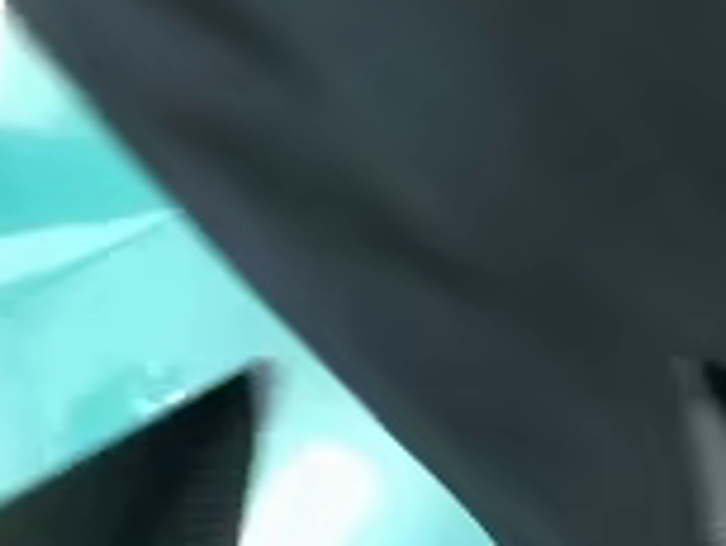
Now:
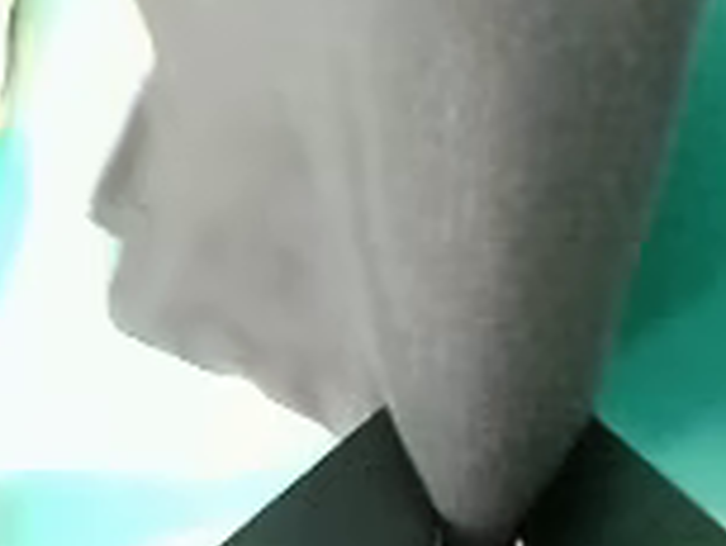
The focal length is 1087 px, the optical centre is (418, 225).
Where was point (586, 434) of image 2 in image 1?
on the gripper
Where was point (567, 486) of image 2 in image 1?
on the gripper
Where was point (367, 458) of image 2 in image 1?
on the gripper
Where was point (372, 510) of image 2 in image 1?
on the gripper
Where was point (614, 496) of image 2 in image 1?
on the gripper
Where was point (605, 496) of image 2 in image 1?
on the gripper
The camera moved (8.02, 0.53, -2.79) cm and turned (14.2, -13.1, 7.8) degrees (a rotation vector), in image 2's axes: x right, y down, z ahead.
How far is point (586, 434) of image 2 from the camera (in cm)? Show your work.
Same point in image 1: it moves with the camera, so can't triangulate
Depth by eye ≈ 13.5 cm
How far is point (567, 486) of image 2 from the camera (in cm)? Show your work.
Same point in image 1: it moves with the camera, so can't triangulate
Depth by eye ≈ 12.2 cm
